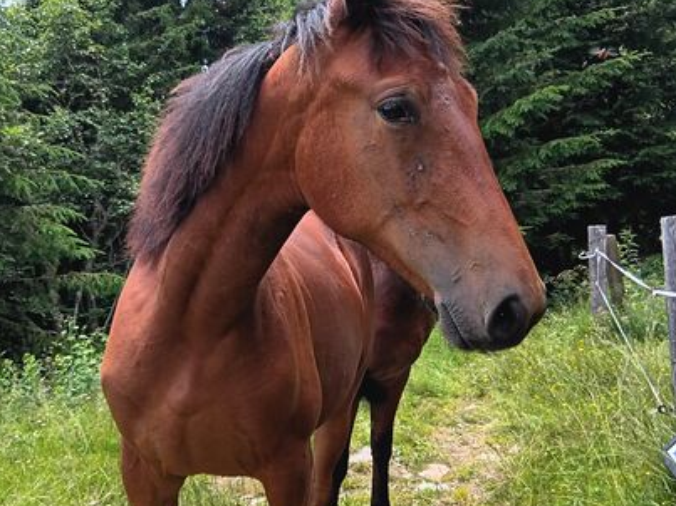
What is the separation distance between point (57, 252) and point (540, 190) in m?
7.52

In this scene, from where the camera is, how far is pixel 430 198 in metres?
1.36

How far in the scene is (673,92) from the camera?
1344 centimetres

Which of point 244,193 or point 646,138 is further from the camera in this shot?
point 646,138

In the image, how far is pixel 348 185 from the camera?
1.45 metres

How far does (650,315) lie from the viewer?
584 cm

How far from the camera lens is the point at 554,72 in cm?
1103

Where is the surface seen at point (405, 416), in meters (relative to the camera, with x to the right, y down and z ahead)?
(0.52, 1.29, 5.39)

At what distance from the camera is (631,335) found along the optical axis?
5.86m

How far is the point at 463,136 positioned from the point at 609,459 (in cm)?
265

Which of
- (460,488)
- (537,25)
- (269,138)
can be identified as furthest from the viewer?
(537,25)

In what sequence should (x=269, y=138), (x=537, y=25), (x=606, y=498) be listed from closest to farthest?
(x=269, y=138) → (x=606, y=498) → (x=537, y=25)

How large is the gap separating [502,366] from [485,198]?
510cm

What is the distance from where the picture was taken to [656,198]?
1337cm

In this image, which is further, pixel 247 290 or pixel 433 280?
pixel 247 290

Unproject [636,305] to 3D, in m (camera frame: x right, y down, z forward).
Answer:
(2.88, 0.51, 6.83)

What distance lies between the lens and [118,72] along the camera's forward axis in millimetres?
12003

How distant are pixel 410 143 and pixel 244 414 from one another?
858 millimetres

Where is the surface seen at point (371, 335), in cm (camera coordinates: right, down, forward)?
(15, 39, 321)

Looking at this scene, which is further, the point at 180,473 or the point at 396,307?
the point at 396,307

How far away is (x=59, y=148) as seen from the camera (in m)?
9.37

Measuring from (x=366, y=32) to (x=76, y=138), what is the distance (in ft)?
35.3

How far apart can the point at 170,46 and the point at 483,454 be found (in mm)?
10402
